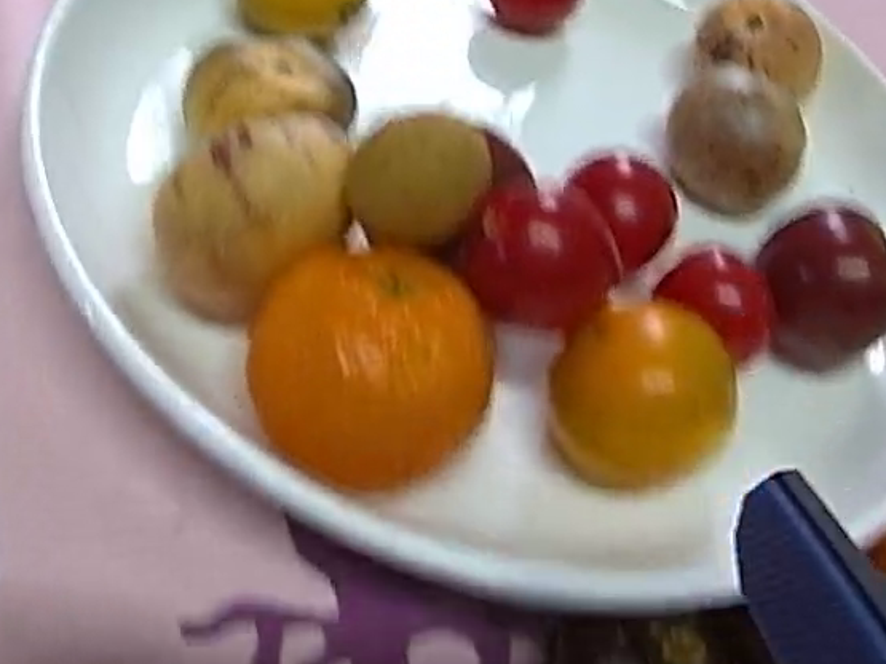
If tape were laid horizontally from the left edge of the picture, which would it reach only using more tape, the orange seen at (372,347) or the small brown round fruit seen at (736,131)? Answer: The small brown round fruit.
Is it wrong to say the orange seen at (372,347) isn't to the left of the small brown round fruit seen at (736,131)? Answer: Yes.
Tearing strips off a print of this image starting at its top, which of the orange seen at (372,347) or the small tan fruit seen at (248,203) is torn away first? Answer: The small tan fruit.
